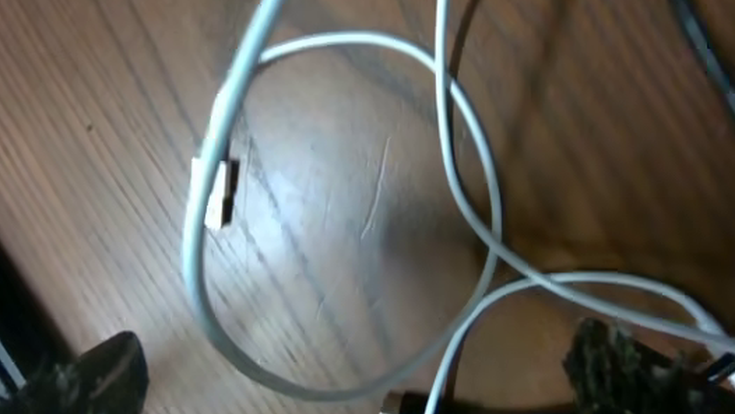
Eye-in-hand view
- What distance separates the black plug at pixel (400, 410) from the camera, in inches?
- Roughly 6.6 inches from the viewpoint.
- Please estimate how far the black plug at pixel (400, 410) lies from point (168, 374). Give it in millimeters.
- I'd say 102 millimeters.
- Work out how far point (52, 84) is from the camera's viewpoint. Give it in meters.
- It's about 0.183 meters away.
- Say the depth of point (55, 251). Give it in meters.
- It's 0.197 meters away.
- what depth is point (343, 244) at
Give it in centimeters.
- About 16.4 centimeters from the camera.
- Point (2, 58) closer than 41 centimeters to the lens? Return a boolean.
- true
